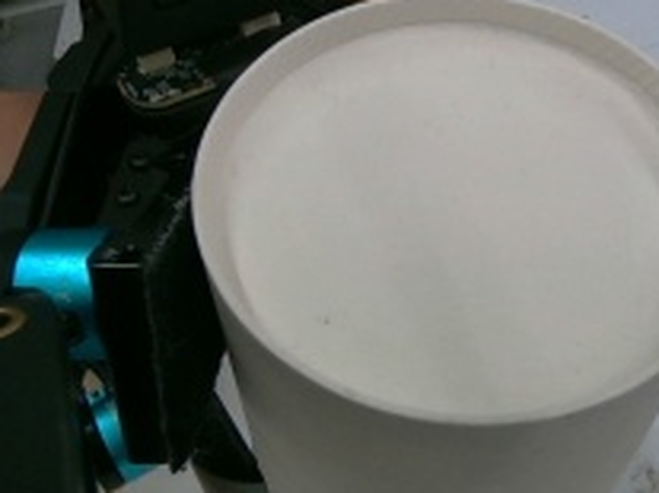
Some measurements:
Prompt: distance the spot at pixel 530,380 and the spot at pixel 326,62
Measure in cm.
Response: 4.7 cm

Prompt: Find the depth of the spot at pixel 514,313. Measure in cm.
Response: 7.0 cm

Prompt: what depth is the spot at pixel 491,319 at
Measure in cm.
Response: 7.0 cm

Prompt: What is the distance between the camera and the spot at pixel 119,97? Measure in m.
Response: 0.160 m

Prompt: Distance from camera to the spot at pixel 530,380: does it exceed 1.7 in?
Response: yes

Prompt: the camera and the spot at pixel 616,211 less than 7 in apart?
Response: yes

